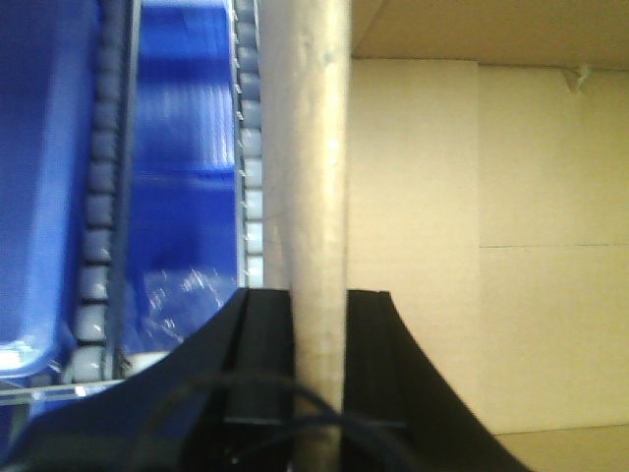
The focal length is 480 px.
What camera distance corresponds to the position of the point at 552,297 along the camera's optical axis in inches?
13.49

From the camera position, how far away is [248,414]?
78 mm

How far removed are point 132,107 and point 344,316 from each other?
1.466ft

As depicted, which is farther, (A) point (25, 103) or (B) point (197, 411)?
(A) point (25, 103)

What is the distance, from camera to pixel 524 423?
0.330m

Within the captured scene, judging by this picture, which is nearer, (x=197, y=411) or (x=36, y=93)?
(x=197, y=411)

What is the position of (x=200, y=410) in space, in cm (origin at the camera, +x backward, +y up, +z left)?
(-6.8, -2.7, 1.4)

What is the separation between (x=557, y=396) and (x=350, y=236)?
0.181 meters

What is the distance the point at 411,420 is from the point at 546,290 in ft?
1.021

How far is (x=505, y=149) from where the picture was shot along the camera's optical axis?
0.345 m

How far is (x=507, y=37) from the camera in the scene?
0.301 metres

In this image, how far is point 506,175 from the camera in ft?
1.128

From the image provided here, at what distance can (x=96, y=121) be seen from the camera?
0.487 m

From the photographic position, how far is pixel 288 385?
0.276ft

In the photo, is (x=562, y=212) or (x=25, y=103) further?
(x=25, y=103)

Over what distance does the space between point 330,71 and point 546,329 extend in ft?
1.040

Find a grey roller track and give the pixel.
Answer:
(99,197)

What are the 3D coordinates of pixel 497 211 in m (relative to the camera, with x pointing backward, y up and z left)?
(-0.340, 0.001, -0.135)
